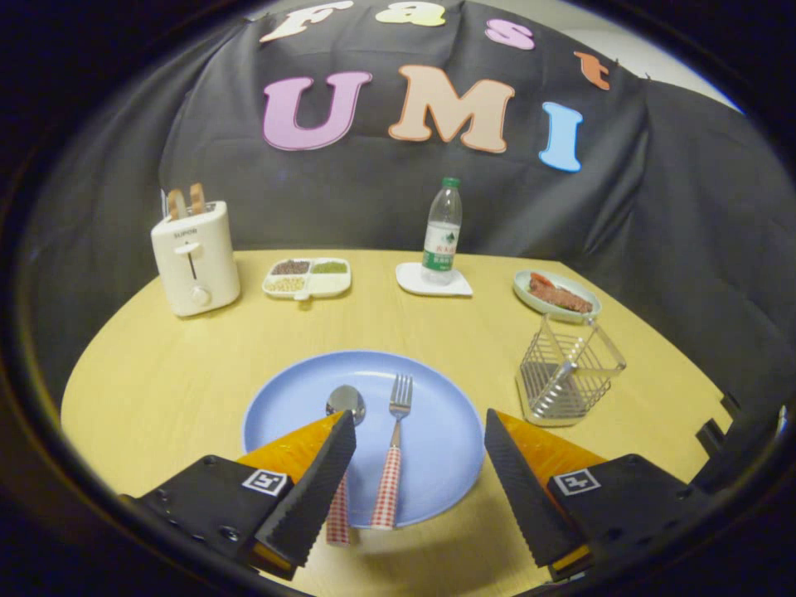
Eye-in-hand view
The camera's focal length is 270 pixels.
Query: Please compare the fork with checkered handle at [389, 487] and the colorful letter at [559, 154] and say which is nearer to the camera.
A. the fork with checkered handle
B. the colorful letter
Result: A
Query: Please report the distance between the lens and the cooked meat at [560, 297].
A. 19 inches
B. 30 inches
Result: A
